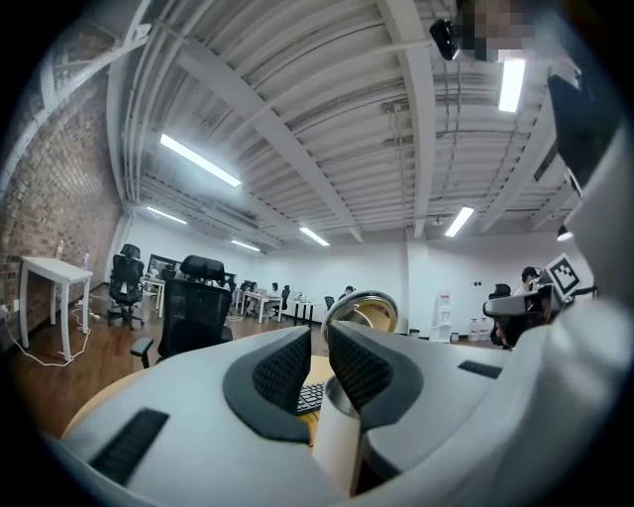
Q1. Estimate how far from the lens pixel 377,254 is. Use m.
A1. 4.03

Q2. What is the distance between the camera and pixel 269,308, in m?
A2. 4.27

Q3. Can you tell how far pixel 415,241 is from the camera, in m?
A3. 3.56

